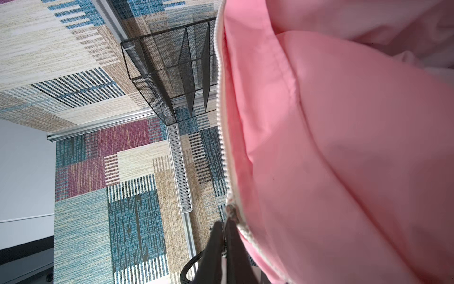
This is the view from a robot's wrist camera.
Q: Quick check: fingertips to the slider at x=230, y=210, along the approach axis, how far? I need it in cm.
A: About 0.7 centimeters along the axis.
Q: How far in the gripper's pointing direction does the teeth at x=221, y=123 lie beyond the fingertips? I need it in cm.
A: 4.4 centimeters from the fingertips.
